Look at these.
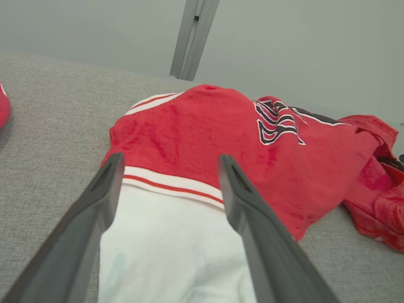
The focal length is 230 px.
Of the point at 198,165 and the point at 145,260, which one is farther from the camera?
the point at 198,165
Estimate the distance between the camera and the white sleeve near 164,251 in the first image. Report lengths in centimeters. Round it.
approx. 16 cm
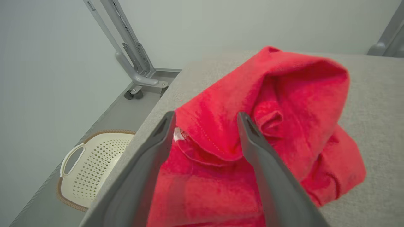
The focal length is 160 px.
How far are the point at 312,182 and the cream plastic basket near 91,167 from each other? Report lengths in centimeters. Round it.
approx. 67 cm
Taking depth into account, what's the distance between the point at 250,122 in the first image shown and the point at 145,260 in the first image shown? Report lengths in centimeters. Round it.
approx. 15 cm
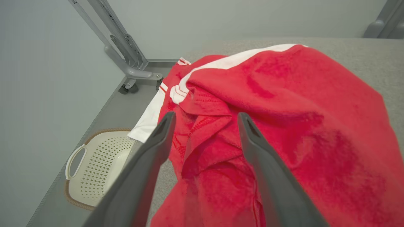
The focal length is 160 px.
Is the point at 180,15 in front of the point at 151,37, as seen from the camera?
yep
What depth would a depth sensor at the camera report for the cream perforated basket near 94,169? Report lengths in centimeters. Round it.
approx. 55 cm
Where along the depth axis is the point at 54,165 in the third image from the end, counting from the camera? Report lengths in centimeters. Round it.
approx. 18 cm
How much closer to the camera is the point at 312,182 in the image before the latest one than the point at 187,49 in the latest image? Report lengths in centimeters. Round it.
64 cm
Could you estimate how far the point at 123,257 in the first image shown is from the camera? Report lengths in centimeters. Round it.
approx. 15 cm
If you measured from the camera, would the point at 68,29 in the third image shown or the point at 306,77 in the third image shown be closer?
the point at 306,77 in the third image shown
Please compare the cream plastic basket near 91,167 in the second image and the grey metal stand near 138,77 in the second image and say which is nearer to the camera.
the cream plastic basket
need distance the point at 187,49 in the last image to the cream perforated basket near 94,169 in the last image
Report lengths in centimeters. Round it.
approx. 65 cm
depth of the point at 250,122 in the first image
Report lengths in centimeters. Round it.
approx. 22 cm
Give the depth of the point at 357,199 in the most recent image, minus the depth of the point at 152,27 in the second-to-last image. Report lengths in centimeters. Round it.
-63 cm
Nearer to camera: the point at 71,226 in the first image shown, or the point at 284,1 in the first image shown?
the point at 71,226 in the first image shown
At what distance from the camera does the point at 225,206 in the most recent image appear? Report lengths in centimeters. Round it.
approx. 12 cm
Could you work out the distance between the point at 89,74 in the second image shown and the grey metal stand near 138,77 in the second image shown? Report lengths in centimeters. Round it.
approx. 24 cm
